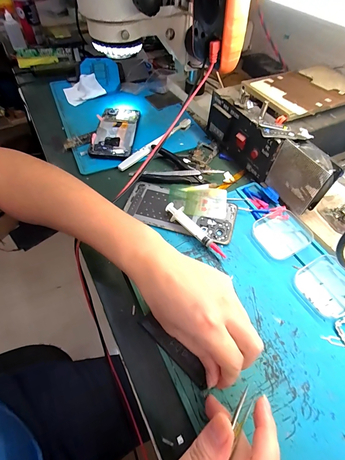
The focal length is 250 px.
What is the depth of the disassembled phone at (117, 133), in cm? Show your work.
Edge pixels: (120, 108), (108, 158)
Physical size across the view ≈ 9.9 cm
Apparent size = √((120 − 108)² + (158 − 108)²) = 51 px
Depth = focal length × physical size / apparent size = 250 × 9.9 / 51 = 48.5 cm
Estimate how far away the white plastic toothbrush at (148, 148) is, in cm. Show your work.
Edge pixels: (118, 169), (190, 120)
Physical size across the view ≈ 16.0 cm
Apparent size = √((190 − 118)² + (169 − 120)²) = 87 px
Depth = focal length × physical size / apparent size = 250 × 16.0 / 87 = 46.0 cm
